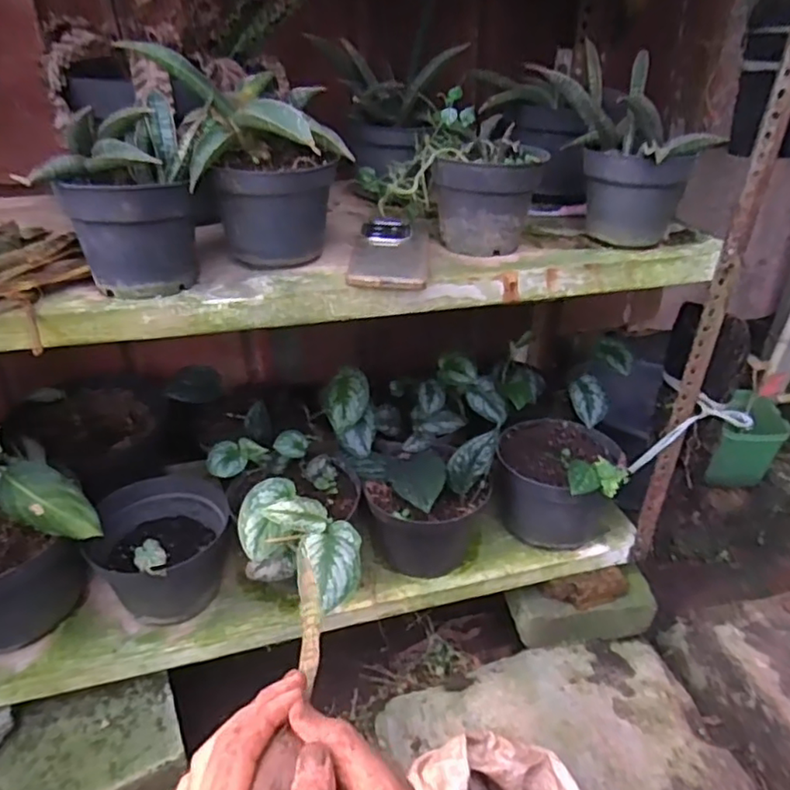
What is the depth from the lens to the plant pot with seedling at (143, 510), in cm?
82.3
